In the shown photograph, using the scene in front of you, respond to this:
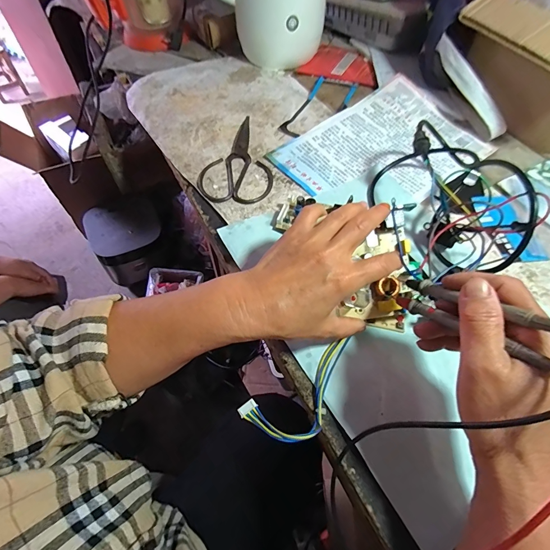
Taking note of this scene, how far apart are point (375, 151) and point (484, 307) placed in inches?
14.02

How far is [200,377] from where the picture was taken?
1069mm

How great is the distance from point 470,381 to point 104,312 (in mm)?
275

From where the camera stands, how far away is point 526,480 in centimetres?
18.1

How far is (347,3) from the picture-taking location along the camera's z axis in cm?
67.4

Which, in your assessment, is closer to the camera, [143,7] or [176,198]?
[143,7]

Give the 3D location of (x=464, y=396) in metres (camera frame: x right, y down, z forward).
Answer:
(0.114, 0.073, 0.198)

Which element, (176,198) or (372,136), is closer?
(372,136)

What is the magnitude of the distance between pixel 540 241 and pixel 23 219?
5.996ft

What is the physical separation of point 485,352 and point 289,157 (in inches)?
15.04

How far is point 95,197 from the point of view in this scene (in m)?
1.20

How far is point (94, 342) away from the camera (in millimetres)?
263

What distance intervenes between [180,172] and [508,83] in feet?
1.61

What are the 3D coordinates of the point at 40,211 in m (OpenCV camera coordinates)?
(-1.078, -0.290, 1.509)

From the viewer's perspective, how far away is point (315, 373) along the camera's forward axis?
0.31 metres

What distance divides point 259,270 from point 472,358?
0.540 ft

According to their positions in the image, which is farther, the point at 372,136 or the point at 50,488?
the point at 372,136

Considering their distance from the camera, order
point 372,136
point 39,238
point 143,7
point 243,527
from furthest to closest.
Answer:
1. point 39,238
2. point 143,7
3. point 372,136
4. point 243,527

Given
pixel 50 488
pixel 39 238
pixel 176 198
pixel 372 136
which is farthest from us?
pixel 39 238

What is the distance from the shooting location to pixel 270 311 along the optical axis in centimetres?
25.9

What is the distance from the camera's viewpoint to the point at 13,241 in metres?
1.40

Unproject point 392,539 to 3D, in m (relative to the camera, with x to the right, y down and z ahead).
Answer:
(0.088, 0.197, 0.245)

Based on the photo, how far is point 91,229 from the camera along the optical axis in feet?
3.94
